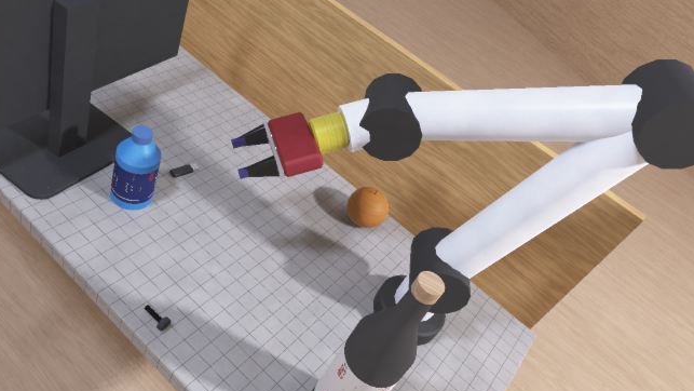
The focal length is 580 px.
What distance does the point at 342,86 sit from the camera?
1252 mm

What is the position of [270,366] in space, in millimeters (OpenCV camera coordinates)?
(-107, 237, 807)

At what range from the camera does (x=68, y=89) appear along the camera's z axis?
0.830 m

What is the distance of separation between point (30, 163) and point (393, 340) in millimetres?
630

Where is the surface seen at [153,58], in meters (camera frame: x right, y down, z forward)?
(-0.347, -0.246, 1.018)

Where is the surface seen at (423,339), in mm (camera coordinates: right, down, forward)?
(118, 223, 915)

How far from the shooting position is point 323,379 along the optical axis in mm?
736

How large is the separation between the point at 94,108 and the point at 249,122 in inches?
11.74

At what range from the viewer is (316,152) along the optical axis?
75.6cm

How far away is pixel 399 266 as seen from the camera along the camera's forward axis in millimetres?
1039

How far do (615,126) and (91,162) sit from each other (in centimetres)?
76.6

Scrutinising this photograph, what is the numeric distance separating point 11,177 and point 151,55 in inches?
12.43

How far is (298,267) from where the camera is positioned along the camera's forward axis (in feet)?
3.115

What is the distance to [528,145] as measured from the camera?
1.074 m

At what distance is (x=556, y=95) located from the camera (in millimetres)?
702

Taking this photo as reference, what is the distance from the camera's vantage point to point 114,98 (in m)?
1.068

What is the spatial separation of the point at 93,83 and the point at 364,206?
1.632 ft
